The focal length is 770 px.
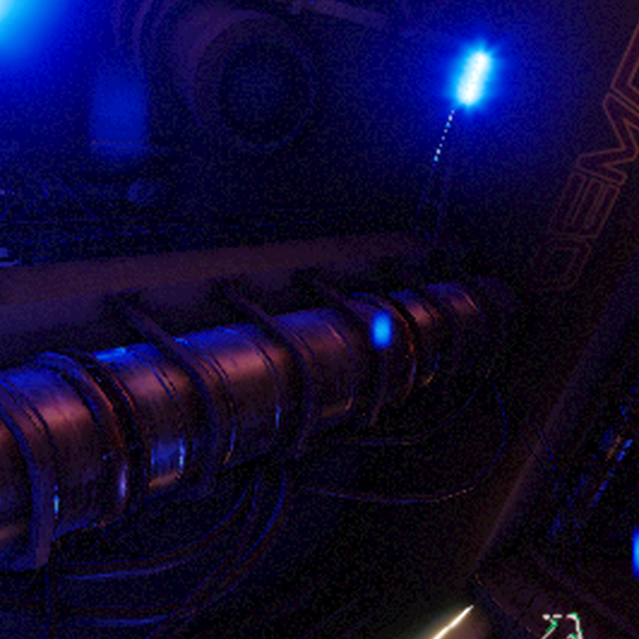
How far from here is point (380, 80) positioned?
1660 centimetres

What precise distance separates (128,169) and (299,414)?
12954 millimetres

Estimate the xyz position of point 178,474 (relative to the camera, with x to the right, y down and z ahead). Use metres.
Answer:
(-1.48, 1.77, 8.94)

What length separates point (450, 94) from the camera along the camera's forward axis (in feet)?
50.4

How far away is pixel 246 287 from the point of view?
11047mm

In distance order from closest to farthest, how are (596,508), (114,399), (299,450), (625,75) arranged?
(114,399), (299,450), (625,75), (596,508)

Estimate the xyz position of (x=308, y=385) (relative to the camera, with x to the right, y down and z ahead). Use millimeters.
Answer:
(-67, 873, 9901)

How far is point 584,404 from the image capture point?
1629 cm

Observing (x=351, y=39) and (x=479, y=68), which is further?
(x=351, y=39)

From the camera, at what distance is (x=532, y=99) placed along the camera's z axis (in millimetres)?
14061

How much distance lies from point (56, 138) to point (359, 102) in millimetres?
5777

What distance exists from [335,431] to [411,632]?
773 centimetres

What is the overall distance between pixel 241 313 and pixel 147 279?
176cm

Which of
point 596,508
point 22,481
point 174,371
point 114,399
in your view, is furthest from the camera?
point 596,508

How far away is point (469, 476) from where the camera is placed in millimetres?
16025

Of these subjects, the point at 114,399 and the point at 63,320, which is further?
the point at 63,320

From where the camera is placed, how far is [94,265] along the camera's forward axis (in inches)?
389

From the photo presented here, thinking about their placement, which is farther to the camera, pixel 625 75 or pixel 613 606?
pixel 613 606

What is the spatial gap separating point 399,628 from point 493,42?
1265 centimetres

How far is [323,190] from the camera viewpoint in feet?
59.6

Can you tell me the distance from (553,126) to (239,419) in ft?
27.0

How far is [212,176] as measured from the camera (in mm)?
20887

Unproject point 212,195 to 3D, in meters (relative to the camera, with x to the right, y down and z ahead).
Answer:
(-2.40, -2.93, 20.99)
